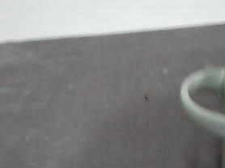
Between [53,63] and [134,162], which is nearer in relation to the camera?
[134,162]

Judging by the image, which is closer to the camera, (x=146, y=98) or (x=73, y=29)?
(x=146, y=98)

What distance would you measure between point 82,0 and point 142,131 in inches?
15.36

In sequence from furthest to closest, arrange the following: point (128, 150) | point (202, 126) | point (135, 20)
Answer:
1. point (135, 20)
2. point (128, 150)
3. point (202, 126)

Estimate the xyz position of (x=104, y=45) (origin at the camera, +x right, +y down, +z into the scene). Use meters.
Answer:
(-0.015, -0.073, 0.716)

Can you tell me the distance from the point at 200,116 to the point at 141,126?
242 millimetres

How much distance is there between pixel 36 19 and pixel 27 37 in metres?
0.042

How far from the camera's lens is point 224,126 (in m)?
0.181

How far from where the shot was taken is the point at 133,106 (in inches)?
18.73

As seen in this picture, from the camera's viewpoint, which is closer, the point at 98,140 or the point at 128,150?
the point at 128,150

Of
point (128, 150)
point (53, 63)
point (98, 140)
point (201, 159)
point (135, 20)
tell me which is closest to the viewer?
point (201, 159)

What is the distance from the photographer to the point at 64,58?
677 mm

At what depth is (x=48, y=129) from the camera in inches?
17.81

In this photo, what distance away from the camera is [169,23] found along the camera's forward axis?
0.736 m

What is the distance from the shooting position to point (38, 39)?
775mm

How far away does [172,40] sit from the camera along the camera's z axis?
69.0 cm

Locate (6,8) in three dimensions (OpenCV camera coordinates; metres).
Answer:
(-0.201, -0.142, 0.752)

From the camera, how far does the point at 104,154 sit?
1.274 ft

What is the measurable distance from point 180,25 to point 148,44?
96 millimetres

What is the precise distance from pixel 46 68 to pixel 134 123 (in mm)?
257

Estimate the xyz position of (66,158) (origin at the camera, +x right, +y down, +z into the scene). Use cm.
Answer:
(-4.8, 7.9, 39.0)

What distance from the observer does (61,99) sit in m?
0.526

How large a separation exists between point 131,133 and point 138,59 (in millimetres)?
234
